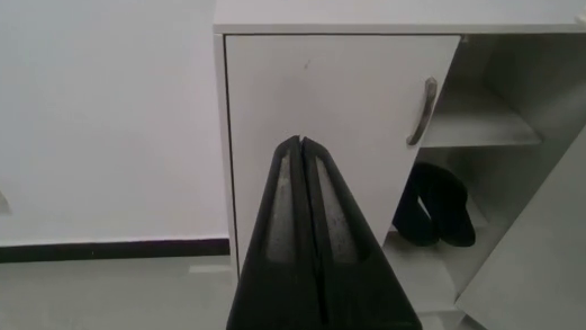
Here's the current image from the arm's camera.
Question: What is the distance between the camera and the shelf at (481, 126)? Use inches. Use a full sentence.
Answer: From where the picture was taken, the shelf at (481, 126) is about 23.2 inches away.

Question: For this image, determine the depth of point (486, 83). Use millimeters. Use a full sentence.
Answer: Point (486, 83) sits 711 millimeters from the camera.

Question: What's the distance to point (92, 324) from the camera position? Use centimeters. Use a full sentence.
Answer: From the viewpoint of this photo, point (92, 324) is 86.2 centimeters away.

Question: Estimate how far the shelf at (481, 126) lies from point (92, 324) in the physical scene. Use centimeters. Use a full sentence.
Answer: The segment joining point (92, 324) and the shelf at (481, 126) has a length of 93.9 centimeters.

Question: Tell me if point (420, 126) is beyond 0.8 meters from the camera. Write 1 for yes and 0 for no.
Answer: 0

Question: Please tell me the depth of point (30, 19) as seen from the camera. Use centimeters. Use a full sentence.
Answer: The distance between the lens and point (30, 19) is 55.6 centimeters.

